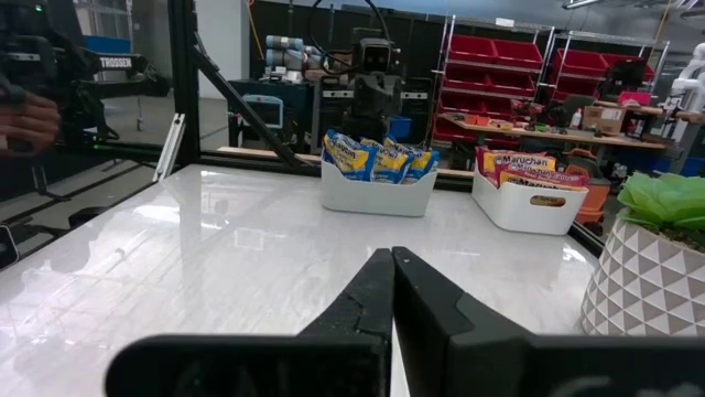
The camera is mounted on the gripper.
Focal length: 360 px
How many centimeters is the crinkled packet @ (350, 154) from the camera along each axis? The axes are x right, y up, z backward; give signed x, y, z.
(-0.5, 7.2, -56.2)
